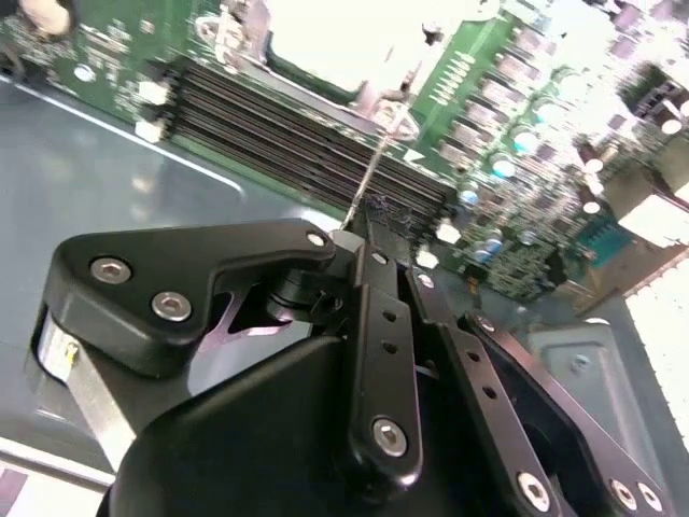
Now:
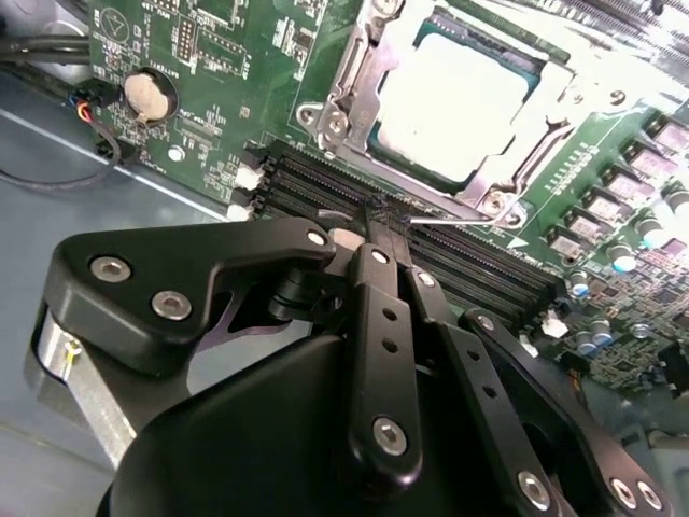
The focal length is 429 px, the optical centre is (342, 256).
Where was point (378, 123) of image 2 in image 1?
[270, 33]
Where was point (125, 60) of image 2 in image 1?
out of view
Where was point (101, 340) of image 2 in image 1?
on the gripper
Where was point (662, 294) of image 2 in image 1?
[541, 200]
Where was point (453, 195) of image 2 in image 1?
[348, 106]
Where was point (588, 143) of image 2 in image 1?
[461, 51]
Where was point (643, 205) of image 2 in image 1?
[515, 112]
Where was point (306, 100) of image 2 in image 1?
[203, 12]
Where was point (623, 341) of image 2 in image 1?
[514, 250]
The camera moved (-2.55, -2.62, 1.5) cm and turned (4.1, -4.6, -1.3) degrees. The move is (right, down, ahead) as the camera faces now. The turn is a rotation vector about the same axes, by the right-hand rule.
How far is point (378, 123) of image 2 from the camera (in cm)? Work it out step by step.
Match in image 1: (270, 33)
Lens distortion: small
With the camera's turn undone = (270, 33) rotated by (-4.1, 4.6, 1.3) degrees = (311, 71)
Disparity in x = 311 - 378 = -67 px
Pixels from centre = 311 - 342 = -31 px
Depth = (focal length * move right - pixels from centre * move ahead) / disparity = (429 * (-2.55) - (-31) * 1.5) / (-67) = (-1093.95 - (-46.5)) / (-67) = -1047.45 / (-67) = 15.6 cm
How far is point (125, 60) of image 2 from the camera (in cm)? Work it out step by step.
Match in image 1: out of view, so can't triangulate
Depth ~ 17.7 cm
